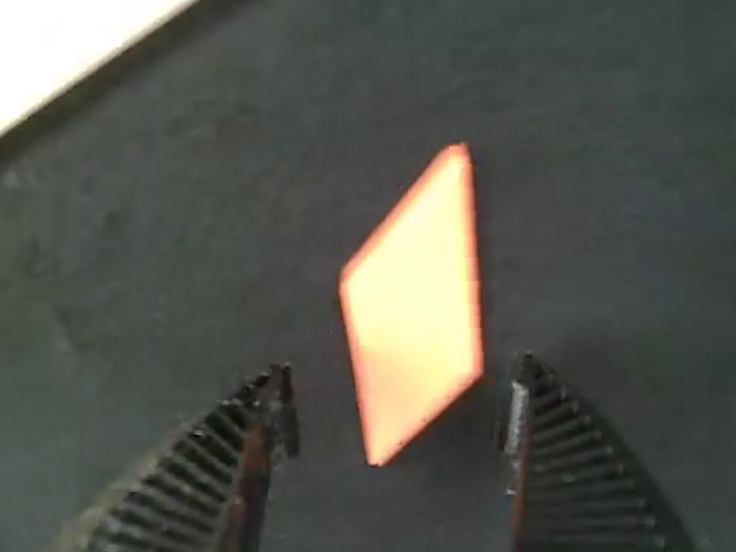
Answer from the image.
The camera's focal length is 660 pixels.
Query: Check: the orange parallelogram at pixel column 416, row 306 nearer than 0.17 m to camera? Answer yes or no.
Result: Yes.
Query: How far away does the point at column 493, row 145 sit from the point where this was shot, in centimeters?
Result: 12.8 cm.
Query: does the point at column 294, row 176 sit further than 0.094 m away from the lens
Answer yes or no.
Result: Yes.
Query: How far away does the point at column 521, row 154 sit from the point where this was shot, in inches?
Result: 5.1 in.
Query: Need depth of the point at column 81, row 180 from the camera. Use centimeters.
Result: 13.2 cm.
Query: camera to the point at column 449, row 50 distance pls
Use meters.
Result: 0.121 m.
